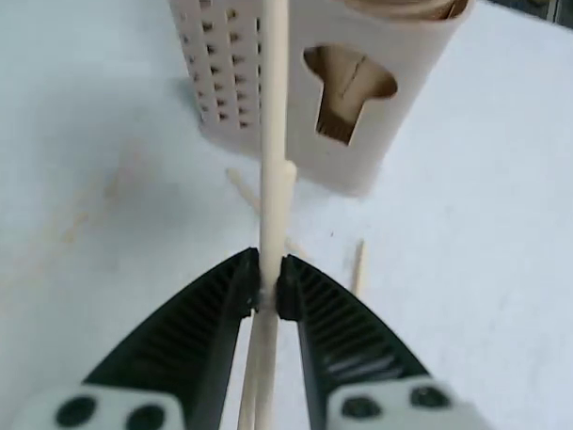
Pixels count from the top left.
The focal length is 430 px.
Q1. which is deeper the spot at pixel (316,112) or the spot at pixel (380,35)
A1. The spot at pixel (316,112).

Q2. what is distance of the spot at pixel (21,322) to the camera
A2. 278mm.

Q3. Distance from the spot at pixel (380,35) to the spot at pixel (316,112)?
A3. 73mm.

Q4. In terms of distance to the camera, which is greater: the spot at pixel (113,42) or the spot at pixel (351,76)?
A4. The spot at pixel (113,42).

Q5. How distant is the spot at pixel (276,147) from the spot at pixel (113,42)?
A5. 321mm.

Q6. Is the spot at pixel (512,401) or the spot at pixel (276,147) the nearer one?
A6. The spot at pixel (276,147).

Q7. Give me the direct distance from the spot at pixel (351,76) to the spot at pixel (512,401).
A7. 222mm.

